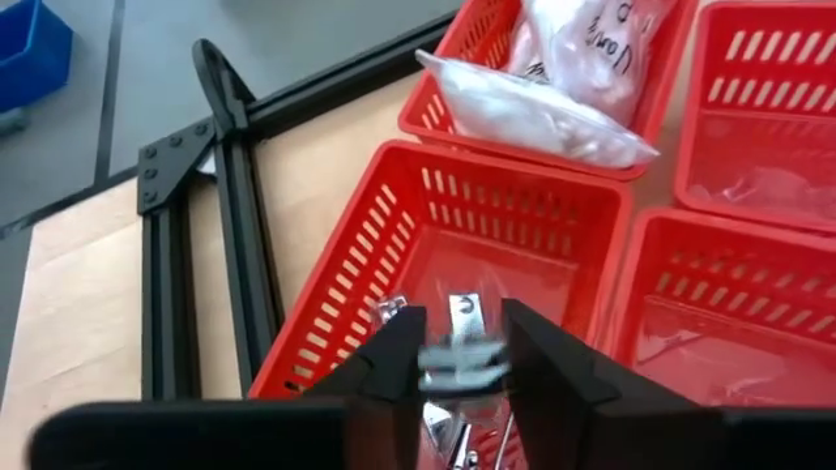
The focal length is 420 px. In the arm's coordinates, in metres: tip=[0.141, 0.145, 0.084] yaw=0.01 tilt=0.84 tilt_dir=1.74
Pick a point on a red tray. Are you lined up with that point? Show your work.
Red tray: at (523, 216)
Where the gripper would land, going straight down: (483, 377)
Gap right in the image ≈ 0.025 m
Gap up in the image ≈ 0.067 m
Image right, in the arm's axes = (cos(yaw), sin(yaw)) = (cos(0.01), sin(0.01)) = (1.000, 0.010)
Image up, in the arm's axes = (-sin(yaw), cos(yaw)) = (-0.010, 1.000)
Move = gap right · image right + gap up · image up = 0.025 · (1.000, 0.010) + 0.067 · (-0.010, 1.000) = (0.024, 0.067) m
Goal = tip + move = (0.141, 0.145) + (0.024, 0.067) = (0.165, 0.212) m
Distance to move = √(0.024² + 0.067²) = 0.071 m
Lined up (within 0.02 m)? 0.071 ≥ 0.02, so no
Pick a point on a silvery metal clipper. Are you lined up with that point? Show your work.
Silvery metal clipper: at (457, 359)
Where the gripper would land, going straight down: (483, 377)
Gap right in the image ≈ 0.000 m
Gap up in the image ≈ -0.015 m, after correcting for the viewing angle (in raw pixels, the point is above the landing spot)
Image right, in the arm's axes = (cos(yaw), sin(yaw)) = (cos(0.01), sin(0.01)) = (1.000, 0.010)
Image up, in the arm's axes = (-sin(yaw), cos(yaw)) = (-0.010, 1.000)
Move = gap right · image right + gap up · image up = 0.000 · (1.000, 0.010) + (-0.015) · (-0.010, 1.000) = (0.000, -0.015) m
Goal = tip + move = (0.141, 0.145) + (0.000, -0.015) = (0.141, 0.130) m
Distance to move = √(0.000² + (-0.015)²) = 0.015 m
Lined up (within 0.02 m)? 0.015 < 0.02, so yes
